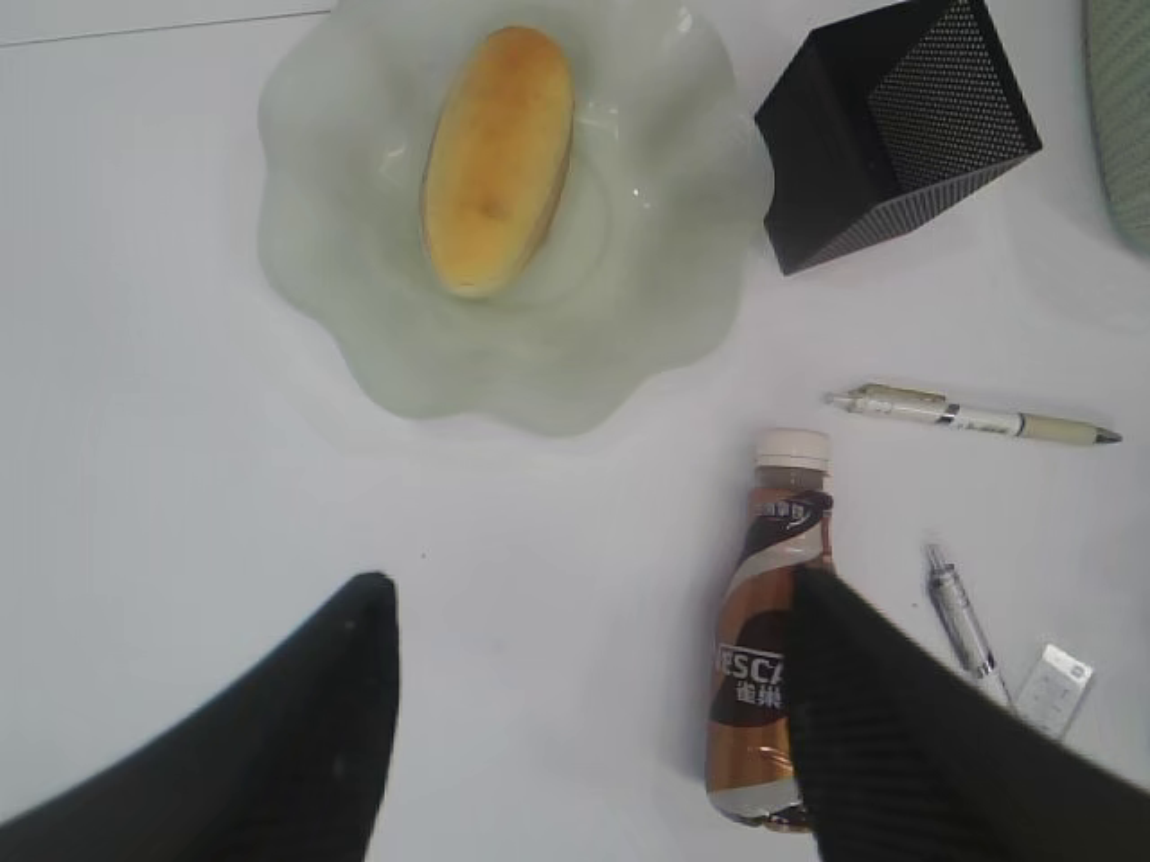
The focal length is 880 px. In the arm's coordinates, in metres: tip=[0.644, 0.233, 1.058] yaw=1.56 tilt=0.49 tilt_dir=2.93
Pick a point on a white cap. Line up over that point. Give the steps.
White cap: at (784, 448)
Going straight down, the gripper lands at: (514, 538)
Offset right in the image ≈ 0.116 m
Offset up in the image ≈ 0.041 m
Image right, in the arm's axes = (cos(yaw), sin(yaw)) = (cos(1.56), sin(1.56)) = (0.011, 1.000)
Image up, in the arm's axes = (-sin(yaw), cos(yaw)) = (-1.000, 0.011)
Move = offset right × image right + offset up × image up = 0.116 × (0.011, 1.000) + 0.041 × (-1.000, 0.011) = (-0.040, 0.116) m
Goal = tip + move = (0.644, 0.233) + (-0.040, 0.116) = (0.604, 0.349) m
Length of the move = √((-0.040)² + 0.116²) = 0.123 m
Lined up to begin with (within 0.02 m)? 0.123 ≥ 0.02, so no
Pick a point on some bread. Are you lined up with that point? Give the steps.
Bread: at (500, 148)
Going straight down, the gripper lands at: (514, 538)
Offset right in the image ≈ -0.011 m
Offset up in the image ≈ 0.160 m
Image right, in the arm's axes = (cos(yaw), sin(yaw)) = (cos(1.56), sin(1.56)) = (0.011, 1.000)
Image up, in the arm's axes = (-sin(yaw), cos(yaw)) = (-1.000, 0.011)
Move = offset right × image right + offset up × image up = -0.011 × (0.011, 1.000) + 0.160 × (-1.000, 0.011) = (-0.160, -0.009) m
Goal = tip + move = (0.644, 0.233) + (-0.160, -0.009) = (0.484, 0.224) m
Length of the move = √((-0.160)² + (-0.009)²) = 0.160 m
Lined up (within 0.02 m)? 0.160 ≥ 0.02, so no
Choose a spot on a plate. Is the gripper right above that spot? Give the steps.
Plate: at (624, 297)
Going straight down, the gripper lands at: (514, 538)
Offset right in the image ≈ 0.051 m
Offset up in the image ≈ 0.115 m
Image right, in the arm's axes = (cos(yaw), sin(yaw)) = (cos(1.56), sin(1.56)) = (0.011, 1.000)
Image up, in the arm's axes = (-sin(yaw), cos(yaw)) = (-1.000, 0.011)
Move = offset right × image right + offset up × image up = 0.051 × (0.011, 1.000) + 0.115 × (-1.000, 0.011) = (-0.114, 0.052) m
Goal = tip + move = (0.644, 0.233) + (-0.114, 0.052) = (0.530, 0.285) m
Length of the move = √((-0.114)² + 0.052²) = 0.125 m
Lined up (within 0.02 m)? 0.125 ≥ 0.02, so no
